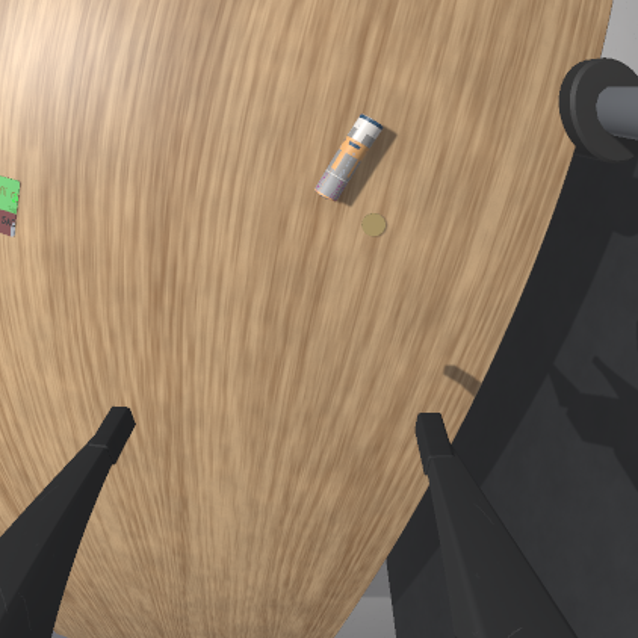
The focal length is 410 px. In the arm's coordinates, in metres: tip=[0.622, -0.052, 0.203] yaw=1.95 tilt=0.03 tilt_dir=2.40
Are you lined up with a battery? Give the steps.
Battery: pixel (348, 157)
Going straight down, the gripper lands at: (297, 252)
Gap right in the image ≈ 0.036 m
Gap up in the image ≈ 0.075 m
Image right, in the arm's axes = (cos(yaw), sin(yaw)) = (cos(1.95), sin(1.95)) = (-0.370, 0.929)
Image up, in the arm's axes = (-sin(yaw), cos(yaw)) = (-0.929, -0.370)
Move = gap right × image right + gap up × image up = 0.036 × (-0.370, 0.929) + 0.075 × (-0.929, -0.370) = (-0.083, 0.006) m
Goal = tip + move = (0.622, -0.052) + (-0.083, 0.006) = (0.539, -0.046) m
Distance to move = √((-0.083)² + 0.006²) = 0.083 m
Lined up (within 0.02 m)? 0.083 ≥ 0.02, so no
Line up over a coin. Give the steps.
Coin: pixel (374, 224)
Going straight down, the gripper lands at: (297, 252)
Gap right in the image ≈ 0.059 m
Gap up in the image ≈ 0.023 m
Image right, in the arm's axes = (cos(yaw), sin(yaw)) = (cos(1.95), sin(1.95)) = (-0.370, 0.929)
Image up, in the arm's axes = (-sin(yaw), cos(yaw)) = (-0.929, -0.370)
Move = gap right × image right + gap up × image up = 0.059 × (-0.370, 0.929) + 0.023 × (-0.929, -0.370) = (-0.043, 0.046) m
Goal = tip + move = (0.622, -0.052) + (-0.043, 0.046) = (0.579, -0.006) m
Distance to move = √((-0.043)² + 0.046²) = 0.063 m
Lined up already (within 0.02 m)? 0.063 ≥ 0.02, so no
